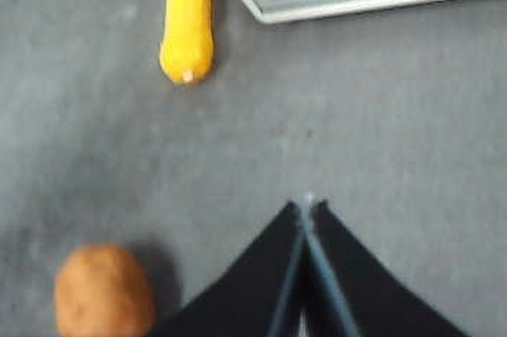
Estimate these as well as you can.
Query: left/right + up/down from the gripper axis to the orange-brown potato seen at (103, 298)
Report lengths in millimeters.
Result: 136 millimeters left, then 213 millimeters down
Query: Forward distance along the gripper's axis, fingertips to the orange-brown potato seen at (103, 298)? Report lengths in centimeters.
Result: About 24.9 centimeters
